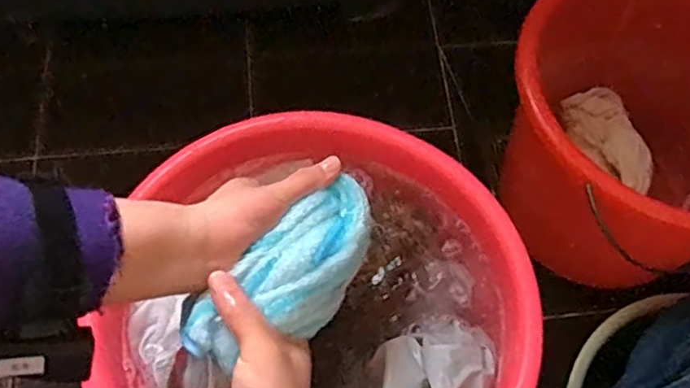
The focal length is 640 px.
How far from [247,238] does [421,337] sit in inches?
7.84

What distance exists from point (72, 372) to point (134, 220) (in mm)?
99

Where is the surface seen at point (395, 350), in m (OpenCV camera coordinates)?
(0.041, 0.127, 0.521)

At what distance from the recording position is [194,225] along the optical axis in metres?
0.405

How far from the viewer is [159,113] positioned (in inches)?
43.64

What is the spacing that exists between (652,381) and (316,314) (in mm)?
390

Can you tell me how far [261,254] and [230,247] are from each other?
21 millimetres

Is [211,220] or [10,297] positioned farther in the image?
[211,220]

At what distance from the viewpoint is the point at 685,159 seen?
84.4 cm

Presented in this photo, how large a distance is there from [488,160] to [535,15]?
1.367 ft

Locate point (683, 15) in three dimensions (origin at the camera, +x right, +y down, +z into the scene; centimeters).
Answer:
(40.7, -21.6, 75.9)

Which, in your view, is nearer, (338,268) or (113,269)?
(113,269)

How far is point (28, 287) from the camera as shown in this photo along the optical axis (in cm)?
35.1

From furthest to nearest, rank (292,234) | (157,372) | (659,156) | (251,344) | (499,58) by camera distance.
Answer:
1. (499,58)
2. (659,156)
3. (157,372)
4. (292,234)
5. (251,344)

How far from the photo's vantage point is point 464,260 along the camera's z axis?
23.15 inches

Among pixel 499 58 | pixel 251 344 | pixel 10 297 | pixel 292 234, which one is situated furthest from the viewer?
pixel 499 58

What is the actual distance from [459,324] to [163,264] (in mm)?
278

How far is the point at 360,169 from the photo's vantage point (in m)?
0.623

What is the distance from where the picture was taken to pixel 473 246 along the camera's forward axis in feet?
1.956

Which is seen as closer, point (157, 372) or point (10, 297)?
point (10, 297)

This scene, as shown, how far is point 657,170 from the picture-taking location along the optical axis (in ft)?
2.893

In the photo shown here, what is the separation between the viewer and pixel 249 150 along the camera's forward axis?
0.596 metres

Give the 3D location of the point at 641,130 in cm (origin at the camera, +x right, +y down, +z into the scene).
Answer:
(42.0, -9.0, 89.3)
